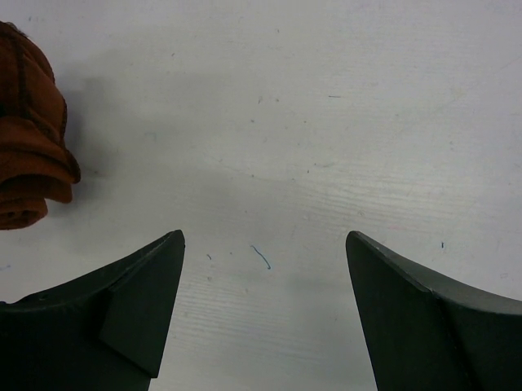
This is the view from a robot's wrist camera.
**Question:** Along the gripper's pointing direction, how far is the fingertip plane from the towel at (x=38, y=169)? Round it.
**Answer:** around 8 cm

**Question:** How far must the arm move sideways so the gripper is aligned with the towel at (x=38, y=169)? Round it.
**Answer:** 16 cm left

